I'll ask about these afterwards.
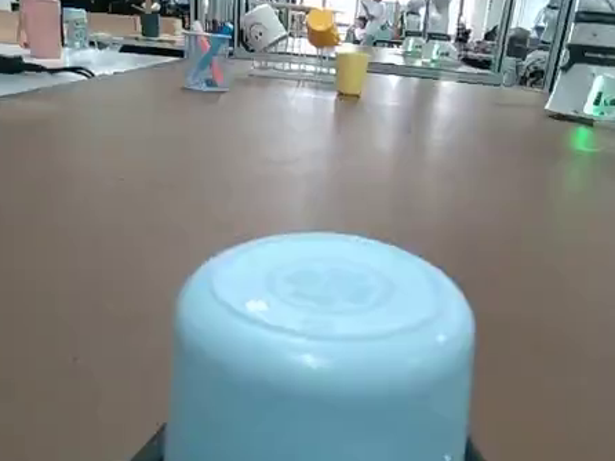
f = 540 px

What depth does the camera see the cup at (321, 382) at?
about 83 mm

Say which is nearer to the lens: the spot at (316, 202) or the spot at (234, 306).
the spot at (234, 306)

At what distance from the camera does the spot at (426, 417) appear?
about 88 mm

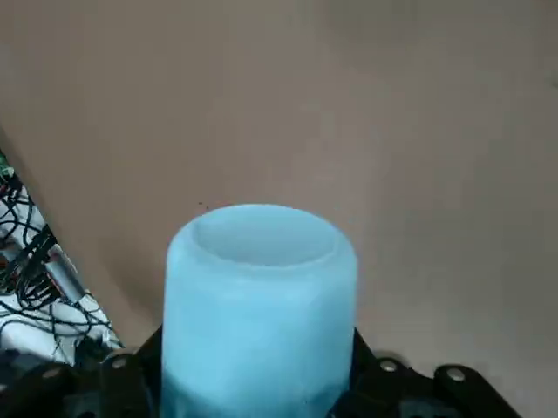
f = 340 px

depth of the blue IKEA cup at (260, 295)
about 89 mm

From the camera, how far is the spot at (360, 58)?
about 316 mm

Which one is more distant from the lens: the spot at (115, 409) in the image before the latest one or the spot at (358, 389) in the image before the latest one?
the spot at (115, 409) in the image before the latest one

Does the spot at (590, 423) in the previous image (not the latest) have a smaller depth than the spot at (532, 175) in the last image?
yes

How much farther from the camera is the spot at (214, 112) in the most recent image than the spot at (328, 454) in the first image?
296 mm

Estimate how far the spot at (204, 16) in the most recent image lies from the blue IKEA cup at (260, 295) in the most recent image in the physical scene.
about 329 mm

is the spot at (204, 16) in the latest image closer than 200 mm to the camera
no

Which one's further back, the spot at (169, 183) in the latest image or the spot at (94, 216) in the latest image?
the spot at (94, 216) in the latest image

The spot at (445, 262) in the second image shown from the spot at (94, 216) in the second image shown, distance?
about 506 mm

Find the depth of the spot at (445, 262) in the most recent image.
about 416 mm

